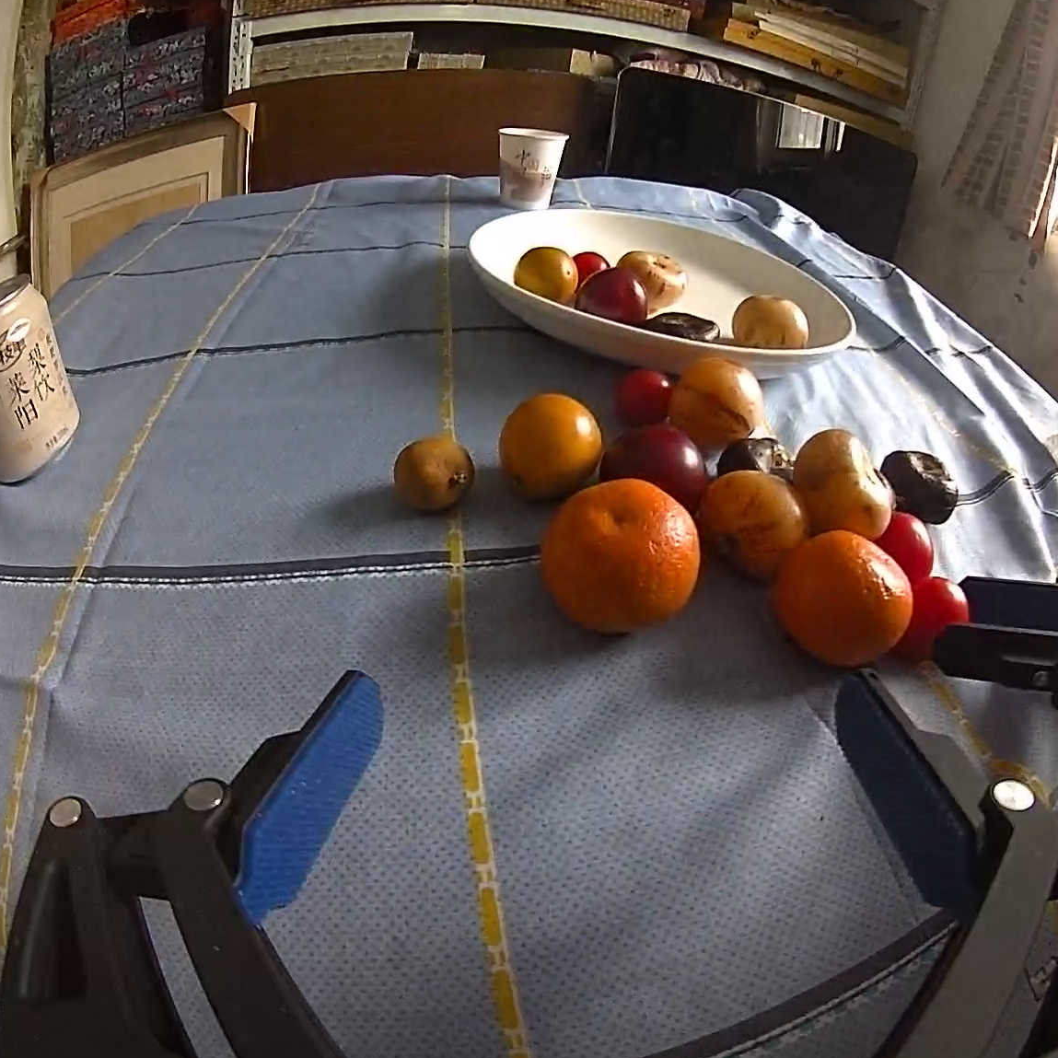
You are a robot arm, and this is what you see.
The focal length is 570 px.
| true distance the paper cup at <526, 153> to the orange fruit at <618, 552> | 49.6 centimetres |
| the orange fruit at <618, 552> distance to camera | 15.4 centimetres |
| the orange fruit at <618, 552> measured width | 4.6 centimetres |
| camera range to the white plate | 42.0 centimetres |
